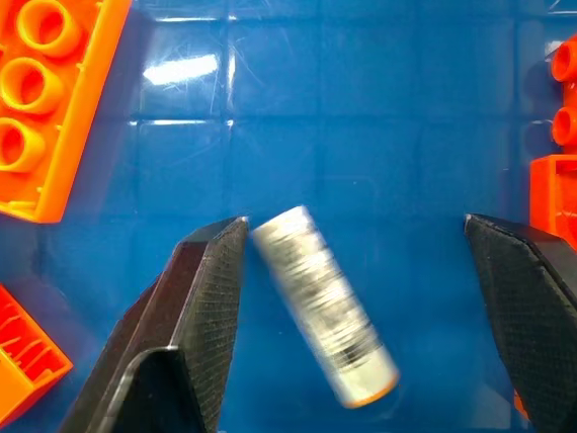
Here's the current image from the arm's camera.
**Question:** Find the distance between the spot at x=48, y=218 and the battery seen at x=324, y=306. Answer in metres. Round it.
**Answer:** 0.08

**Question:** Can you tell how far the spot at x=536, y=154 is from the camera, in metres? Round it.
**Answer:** 0.11

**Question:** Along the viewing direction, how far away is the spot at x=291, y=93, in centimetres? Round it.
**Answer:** 11

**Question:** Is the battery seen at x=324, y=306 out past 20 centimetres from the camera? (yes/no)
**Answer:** No.

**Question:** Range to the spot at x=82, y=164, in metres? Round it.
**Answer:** 0.11

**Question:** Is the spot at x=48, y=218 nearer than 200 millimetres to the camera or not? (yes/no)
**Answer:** Yes.

